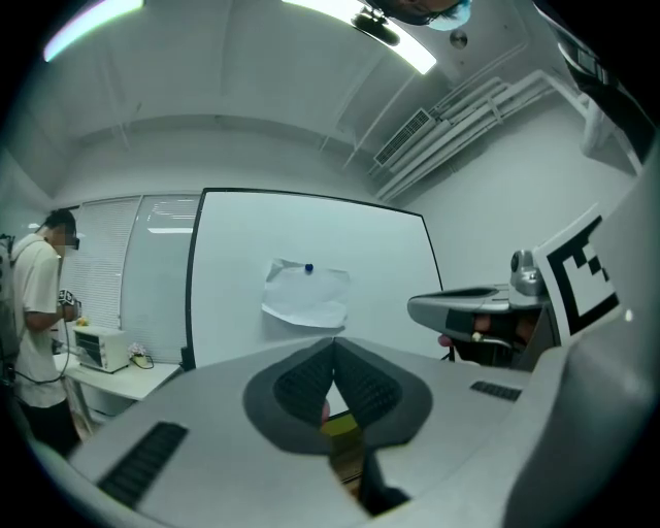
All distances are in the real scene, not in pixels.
Compute the norm of the vector from the spot at (303, 200) to the spot at (320, 191). 146.8 centimetres
Let me know how far beyond the spot at (391, 262) the spot at (440, 266) sits along the viewing direction. 133.7 centimetres
How far is the spot at (320, 191) from where the picture was taken? 193.3 centimetres
